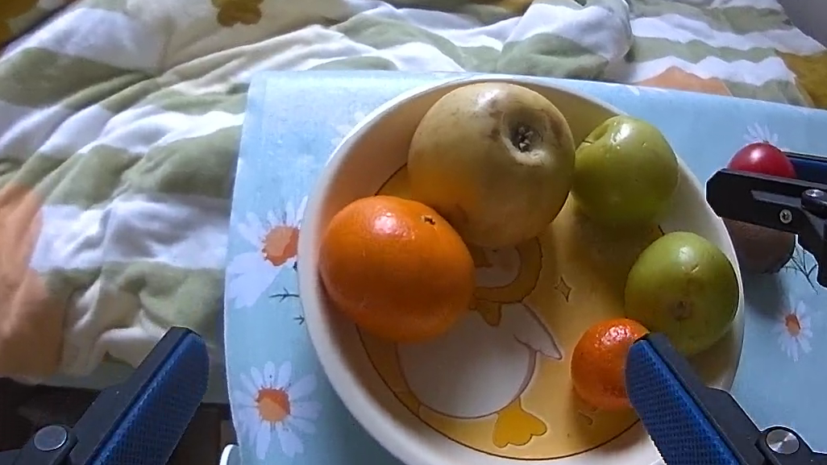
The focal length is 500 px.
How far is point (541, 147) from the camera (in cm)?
18.9
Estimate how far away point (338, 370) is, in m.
0.157
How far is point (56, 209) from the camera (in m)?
0.394
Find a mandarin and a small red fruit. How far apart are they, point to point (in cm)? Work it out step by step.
Mandarin: at (397, 267), depth ≈ 16.0 cm
Small red fruit: at (760, 159), depth ≈ 17.0 cm
Offset across the image ≈ 15.3 cm
Depth offset = 17.0 − 16.0 = 1.0 cm
Total distance = √(offset across the image² + depth offset²) = √(15.3² + 1.0²) = 15.3 cm
